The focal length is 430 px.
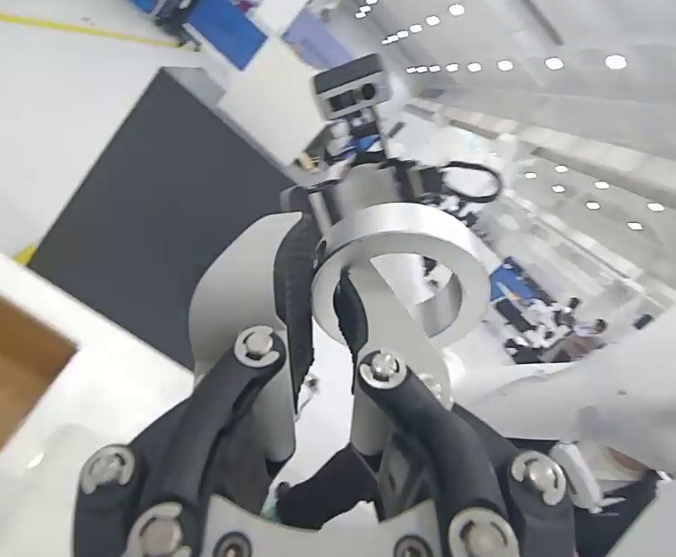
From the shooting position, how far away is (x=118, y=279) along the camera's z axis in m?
1.25

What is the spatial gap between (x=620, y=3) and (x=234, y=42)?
4948mm

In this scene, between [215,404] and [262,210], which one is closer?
[215,404]

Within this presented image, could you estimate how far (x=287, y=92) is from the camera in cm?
110.6

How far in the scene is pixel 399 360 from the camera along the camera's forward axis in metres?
0.09

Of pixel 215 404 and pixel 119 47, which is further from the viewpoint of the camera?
pixel 119 47

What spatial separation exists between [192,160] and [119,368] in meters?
0.69

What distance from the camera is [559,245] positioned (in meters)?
6.77

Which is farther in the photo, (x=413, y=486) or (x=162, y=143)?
(x=162, y=143)

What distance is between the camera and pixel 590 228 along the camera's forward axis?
6.88 meters

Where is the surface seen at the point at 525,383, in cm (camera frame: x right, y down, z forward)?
(22.7, 12.7, 52.6)

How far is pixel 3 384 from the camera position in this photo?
0.43 metres

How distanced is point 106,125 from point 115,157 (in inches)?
79.75

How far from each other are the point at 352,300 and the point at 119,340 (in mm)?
584

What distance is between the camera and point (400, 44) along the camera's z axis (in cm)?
698.7

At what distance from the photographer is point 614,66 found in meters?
5.79

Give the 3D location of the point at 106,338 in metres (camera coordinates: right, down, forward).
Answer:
(-0.323, 0.085, 0.583)
